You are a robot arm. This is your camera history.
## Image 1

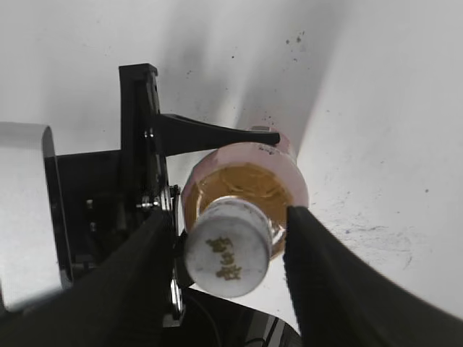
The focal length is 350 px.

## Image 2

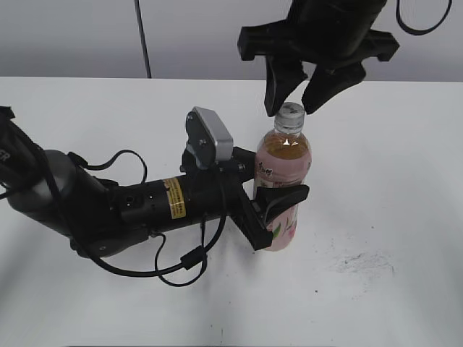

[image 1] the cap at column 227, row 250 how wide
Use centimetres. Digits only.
2.8
